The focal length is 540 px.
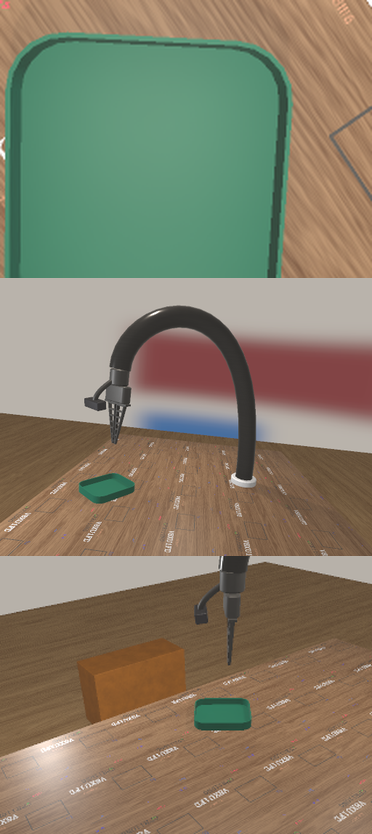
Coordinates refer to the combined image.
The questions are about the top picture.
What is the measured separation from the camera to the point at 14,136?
236 mm

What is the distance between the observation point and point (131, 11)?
0.813 feet

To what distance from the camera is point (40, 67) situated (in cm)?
24.5

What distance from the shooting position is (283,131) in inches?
9.39

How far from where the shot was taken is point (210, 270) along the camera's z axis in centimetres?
25.6

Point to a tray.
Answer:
[145, 192]

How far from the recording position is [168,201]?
0.828 ft

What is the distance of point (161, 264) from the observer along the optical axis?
255 mm
